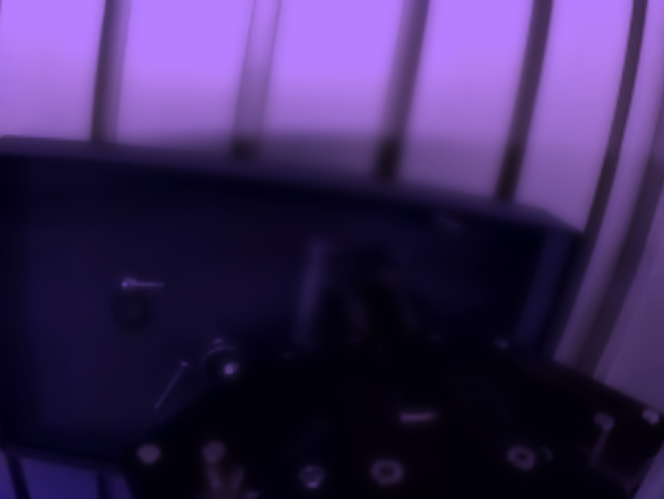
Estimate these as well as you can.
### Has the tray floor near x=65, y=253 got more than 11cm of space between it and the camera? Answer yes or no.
Yes

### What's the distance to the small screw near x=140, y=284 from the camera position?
Approx. 17.0cm

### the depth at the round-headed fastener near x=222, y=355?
Approx. 17.9cm

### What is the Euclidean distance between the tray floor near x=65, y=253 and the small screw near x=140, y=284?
Approx. 3.1cm

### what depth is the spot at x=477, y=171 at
Approx. 18.4cm

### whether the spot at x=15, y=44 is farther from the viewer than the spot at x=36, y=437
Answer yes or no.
No

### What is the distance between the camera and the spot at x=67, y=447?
Approx. 18.0cm

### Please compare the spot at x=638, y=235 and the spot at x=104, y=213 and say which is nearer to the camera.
The spot at x=104, y=213

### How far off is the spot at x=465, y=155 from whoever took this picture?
Approx. 18.1cm

